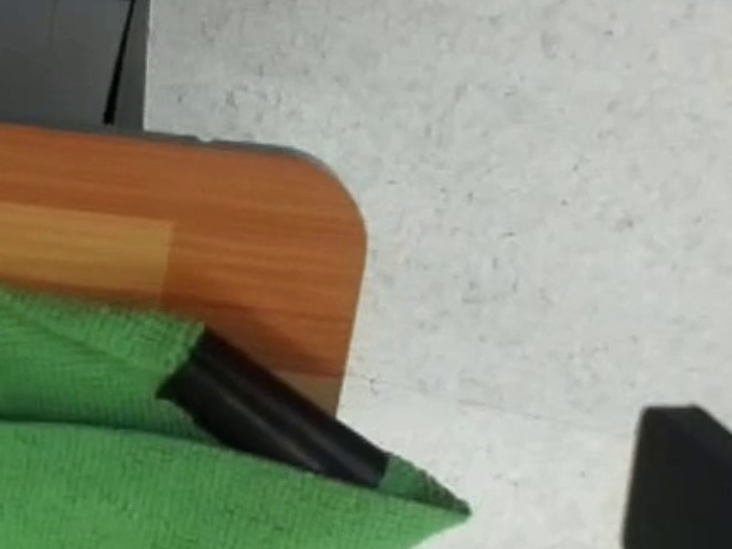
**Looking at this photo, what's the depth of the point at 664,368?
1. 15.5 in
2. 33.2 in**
2

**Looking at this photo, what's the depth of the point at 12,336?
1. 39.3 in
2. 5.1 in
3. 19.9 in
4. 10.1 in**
4

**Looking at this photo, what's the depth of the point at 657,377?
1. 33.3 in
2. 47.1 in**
1

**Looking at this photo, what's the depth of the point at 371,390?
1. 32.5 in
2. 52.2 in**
1

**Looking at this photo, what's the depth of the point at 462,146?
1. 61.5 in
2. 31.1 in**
2

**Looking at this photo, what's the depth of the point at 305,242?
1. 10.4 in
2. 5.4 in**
1

